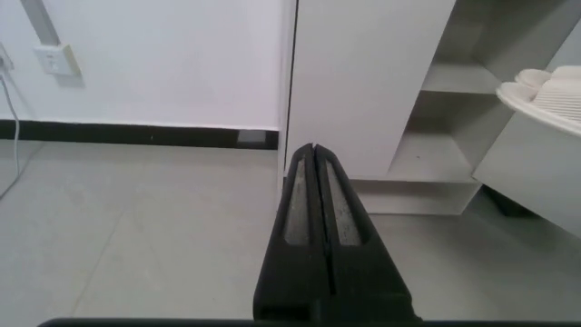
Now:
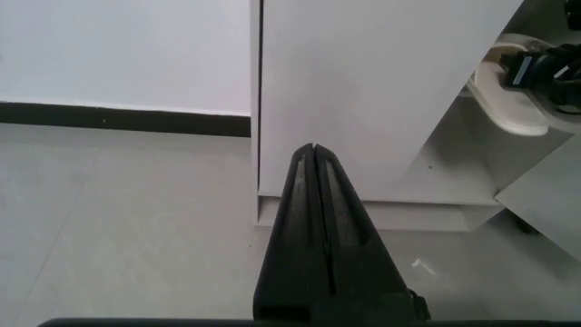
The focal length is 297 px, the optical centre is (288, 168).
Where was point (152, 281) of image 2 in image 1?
[199, 253]
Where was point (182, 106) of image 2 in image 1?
[216, 123]
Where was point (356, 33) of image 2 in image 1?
[354, 39]
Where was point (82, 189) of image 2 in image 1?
[135, 188]
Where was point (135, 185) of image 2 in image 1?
[179, 185]
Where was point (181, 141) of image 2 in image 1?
[213, 152]
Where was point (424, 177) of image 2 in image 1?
[414, 162]
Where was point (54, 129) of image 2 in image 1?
[110, 146]
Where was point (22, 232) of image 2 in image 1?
[90, 219]
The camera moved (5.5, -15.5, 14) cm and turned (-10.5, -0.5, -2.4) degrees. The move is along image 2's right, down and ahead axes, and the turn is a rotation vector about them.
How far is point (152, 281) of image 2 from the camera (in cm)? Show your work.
Same point in image 1: (199, 253)
Lens distortion: small
With the camera's turn undone = (199, 253) rotated by (10.5, 0.5, 2.4) degrees = (202, 193)
Disparity in y = 193 - 281 = -88 px
Pixels from centre = 193 - 168 = 25 px
Depth = (focal length * move down - pixels from centre * move ahead) / disparity = (297 * (-15.5) - 25 * 14) / (-88) = (-4603.5 - 350) / (-88) = -4953.5 / (-88) = 56.3 cm
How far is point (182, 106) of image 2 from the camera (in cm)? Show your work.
Same point in image 1: (216, 123)
Lens distortion: small
With the camera's turn undone = (216, 123) rotated by (10.5, 0.5, 2.4) degrees = (219, 62)
Disparity in y = 62 - 106 = -44 px
Pixels from centre = 62 - 168 = -106 px
Depth = (focal length * move down - pixels from centre * move ahead) / disparity = (297 * (-15.5) - (-106) * 14) / (-44) = (-4603.5 - (-1484)) / (-44) = -3119.5 / (-44) = 70.9 cm
